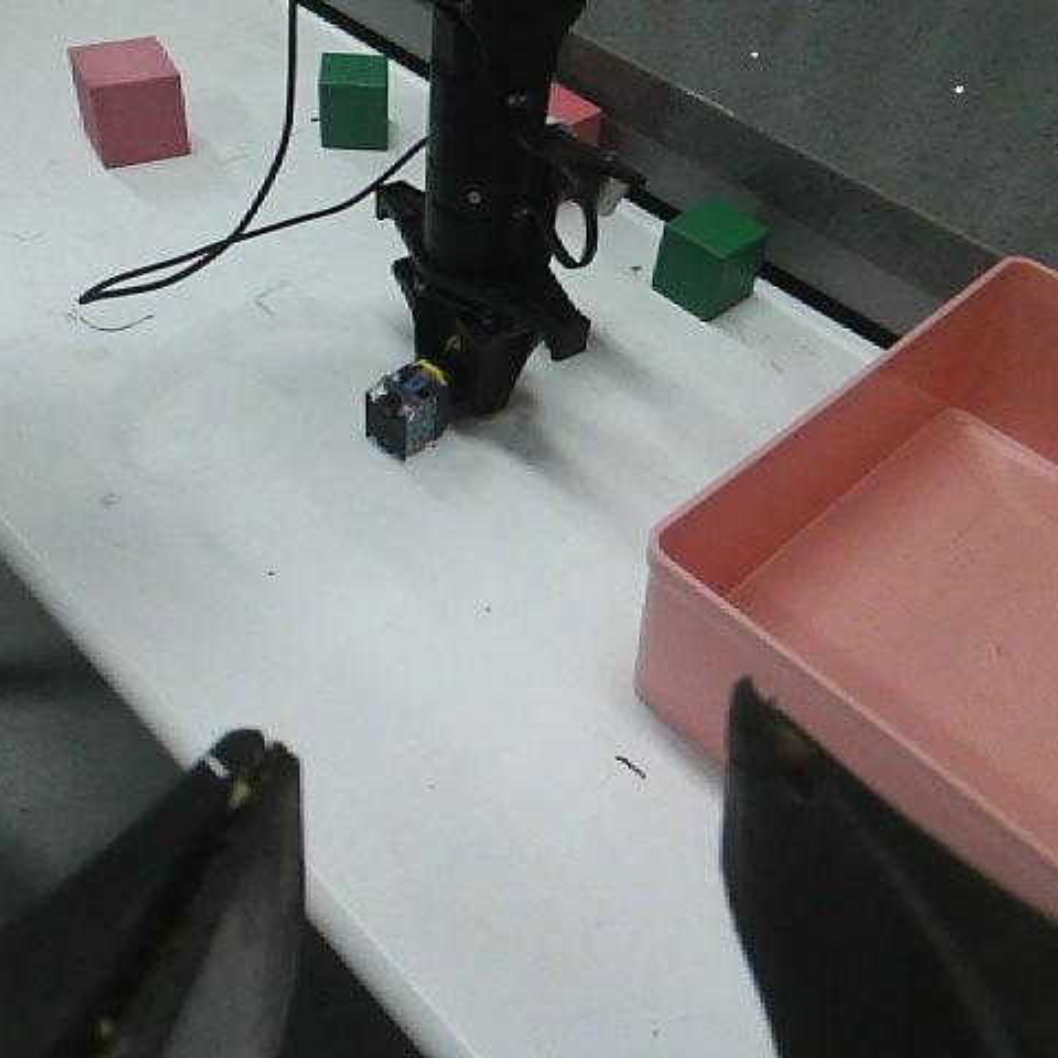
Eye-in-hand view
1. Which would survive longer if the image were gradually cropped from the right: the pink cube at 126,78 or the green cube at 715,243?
The pink cube.
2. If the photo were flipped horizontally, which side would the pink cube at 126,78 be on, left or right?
Right.
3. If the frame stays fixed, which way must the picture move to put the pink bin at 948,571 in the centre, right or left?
Left.
